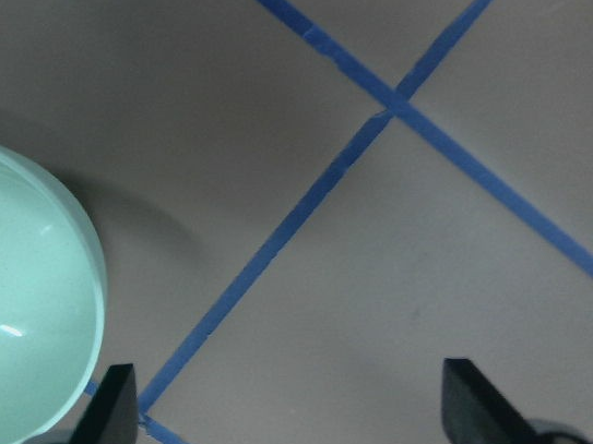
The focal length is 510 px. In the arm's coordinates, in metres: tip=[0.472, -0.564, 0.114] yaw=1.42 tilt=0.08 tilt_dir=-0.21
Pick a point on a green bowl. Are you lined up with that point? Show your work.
Green bowl: pixel (1, 287)
Going straight down, the gripper lands at: (270, 260)
Offset right in the image ≈ -0.140 m
Offset up in the image ≈ -0.010 m
Image right, in the arm's axes = (cos(yaw), sin(yaw)) = (cos(1.42), sin(1.42)) = (0.150, 0.989)
Image up, in the arm's axes = (-sin(yaw), cos(yaw)) = (-0.989, 0.150)
Move = offset right × image right + offset up × image up = -0.140 × (0.150, 0.989) + (-0.010) × (-0.989, 0.150) = (-0.011, -0.140) m
New position = tip + move = (0.472, -0.564) + (-0.011, -0.140) = (0.461, -0.704) m
Distance to move = √((-0.011)² + (-0.140)²) = 0.140 m
Lined up (within 0.02 m)? 0.140 ≥ 0.02, so no
